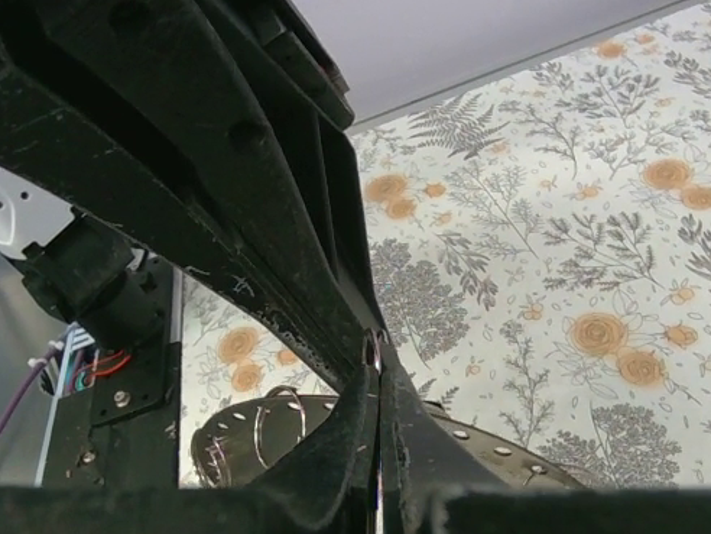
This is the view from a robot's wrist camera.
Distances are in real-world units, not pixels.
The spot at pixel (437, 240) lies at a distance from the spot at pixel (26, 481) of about 16.1in.
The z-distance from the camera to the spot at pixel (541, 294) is 19.3in.
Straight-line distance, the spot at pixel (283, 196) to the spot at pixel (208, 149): 0.8in.
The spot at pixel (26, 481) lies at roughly 20.7in from the camera.
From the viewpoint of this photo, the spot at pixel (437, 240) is 22.5in away.
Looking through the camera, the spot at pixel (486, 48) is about 32.1in away.
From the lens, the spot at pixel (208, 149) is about 5.2in away.
